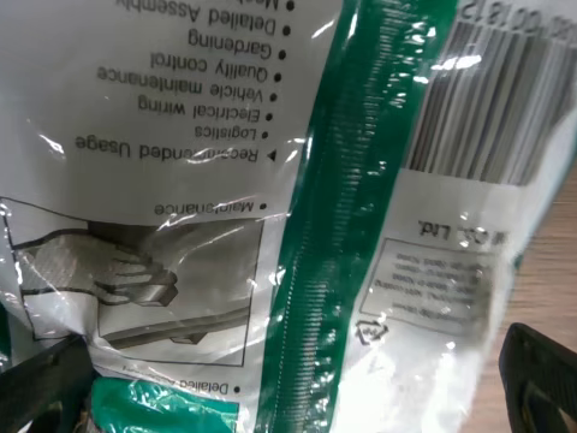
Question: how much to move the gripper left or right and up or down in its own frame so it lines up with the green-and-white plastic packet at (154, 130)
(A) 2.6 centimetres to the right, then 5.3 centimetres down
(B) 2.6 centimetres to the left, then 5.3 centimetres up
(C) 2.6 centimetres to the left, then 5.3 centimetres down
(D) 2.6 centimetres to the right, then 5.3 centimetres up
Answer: (B) 2.6 centimetres to the left, then 5.3 centimetres up

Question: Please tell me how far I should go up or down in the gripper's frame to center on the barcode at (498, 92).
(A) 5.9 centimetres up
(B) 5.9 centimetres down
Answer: (A) 5.9 centimetres up

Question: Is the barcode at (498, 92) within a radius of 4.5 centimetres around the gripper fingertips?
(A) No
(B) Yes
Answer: (A) No

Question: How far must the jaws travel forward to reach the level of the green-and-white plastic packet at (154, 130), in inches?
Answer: 0.3 inches

